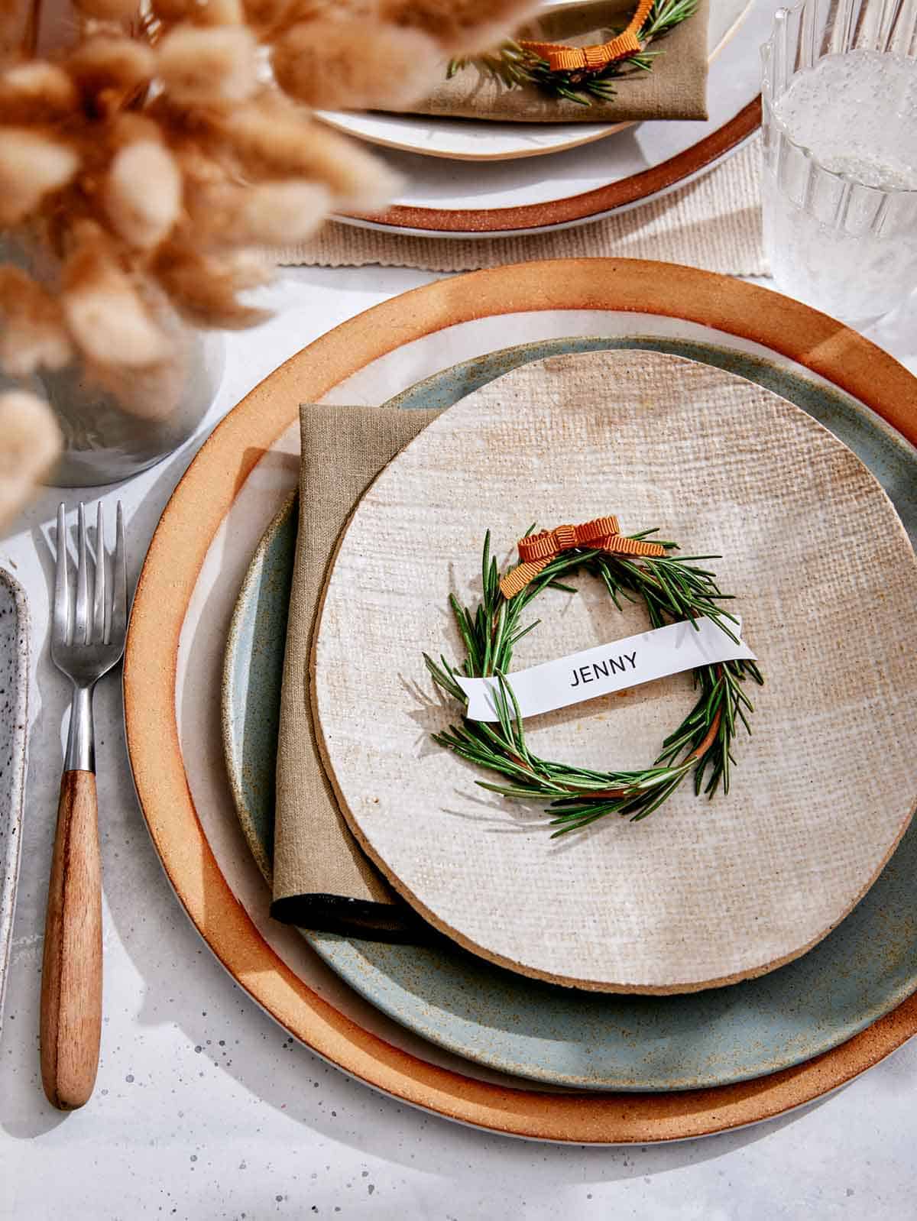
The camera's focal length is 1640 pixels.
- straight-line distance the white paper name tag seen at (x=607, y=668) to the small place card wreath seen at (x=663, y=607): 31 millimetres
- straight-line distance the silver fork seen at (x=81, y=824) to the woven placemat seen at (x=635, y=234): 316 millimetres
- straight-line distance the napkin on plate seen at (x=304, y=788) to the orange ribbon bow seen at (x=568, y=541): 121 millimetres
